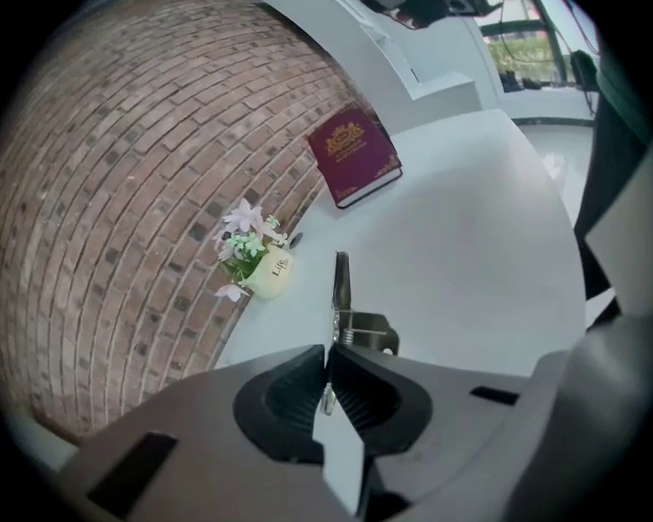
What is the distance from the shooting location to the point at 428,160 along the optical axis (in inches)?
10.43

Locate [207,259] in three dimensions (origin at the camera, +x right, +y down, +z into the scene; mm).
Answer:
(-329, -6, 374)

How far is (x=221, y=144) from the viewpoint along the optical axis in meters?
0.358

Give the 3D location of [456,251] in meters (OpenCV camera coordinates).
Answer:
(0.148, -0.012, 0.151)

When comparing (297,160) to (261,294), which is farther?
(297,160)

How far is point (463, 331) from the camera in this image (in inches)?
4.25

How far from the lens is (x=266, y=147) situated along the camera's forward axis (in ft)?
1.482

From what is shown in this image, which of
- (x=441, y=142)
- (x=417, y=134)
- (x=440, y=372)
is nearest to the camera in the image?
(x=440, y=372)

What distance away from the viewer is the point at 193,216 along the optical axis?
0.341 metres

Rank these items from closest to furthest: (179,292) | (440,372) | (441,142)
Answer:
(440,372)
(441,142)
(179,292)

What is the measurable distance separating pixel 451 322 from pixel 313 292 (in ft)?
0.688

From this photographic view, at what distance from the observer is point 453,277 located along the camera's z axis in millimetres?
140

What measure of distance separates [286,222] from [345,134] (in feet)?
1.084

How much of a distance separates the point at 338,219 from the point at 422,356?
314 mm

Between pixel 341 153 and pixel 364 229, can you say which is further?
pixel 341 153

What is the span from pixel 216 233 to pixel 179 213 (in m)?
0.114

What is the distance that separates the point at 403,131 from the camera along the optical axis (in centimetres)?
43.0

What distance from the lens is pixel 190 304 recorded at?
1.132 feet

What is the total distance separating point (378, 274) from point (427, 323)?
9.0 centimetres

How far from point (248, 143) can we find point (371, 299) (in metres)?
0.570

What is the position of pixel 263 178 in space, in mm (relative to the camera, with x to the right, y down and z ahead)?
(-203, -268, 461)

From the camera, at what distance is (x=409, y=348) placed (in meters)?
0.133
